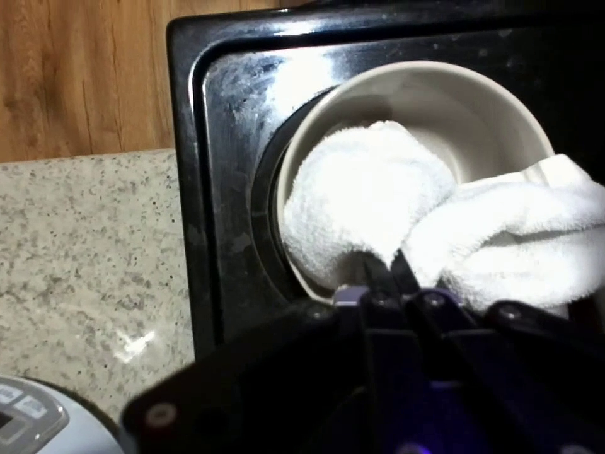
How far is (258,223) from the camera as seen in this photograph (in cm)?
34.0

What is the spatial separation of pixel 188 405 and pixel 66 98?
1.40 meters

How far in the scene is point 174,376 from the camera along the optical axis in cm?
9.6

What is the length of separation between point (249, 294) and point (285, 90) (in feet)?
0.50

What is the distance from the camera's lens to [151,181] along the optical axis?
1.243ft

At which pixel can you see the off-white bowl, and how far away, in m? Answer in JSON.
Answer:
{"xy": [474, 114], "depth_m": 0.275}

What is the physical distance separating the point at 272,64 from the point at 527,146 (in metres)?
0.18

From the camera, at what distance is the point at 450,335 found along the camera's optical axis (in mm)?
105

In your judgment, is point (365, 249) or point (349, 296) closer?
point (349, 296)

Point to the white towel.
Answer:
(367, 188)

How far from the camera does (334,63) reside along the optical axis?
13.39 inches

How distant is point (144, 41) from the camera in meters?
1.28

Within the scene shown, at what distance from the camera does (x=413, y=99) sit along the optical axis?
0.28m

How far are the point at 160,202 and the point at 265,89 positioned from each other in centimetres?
12.7

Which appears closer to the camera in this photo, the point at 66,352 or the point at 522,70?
the point at 522,70

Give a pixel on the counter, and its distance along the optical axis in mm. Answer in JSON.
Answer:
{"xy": [46, 270], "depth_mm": 380}

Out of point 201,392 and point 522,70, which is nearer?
point 201,392

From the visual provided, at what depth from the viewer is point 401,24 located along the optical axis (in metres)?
0.33

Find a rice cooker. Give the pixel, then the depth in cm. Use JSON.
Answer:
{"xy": [2, 415], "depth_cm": 29.7}

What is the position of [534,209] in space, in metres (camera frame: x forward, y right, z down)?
(0.172, 0.086, -0.006)

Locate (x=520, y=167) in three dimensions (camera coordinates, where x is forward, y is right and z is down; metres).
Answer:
(0.275, 0.128, -0.035)
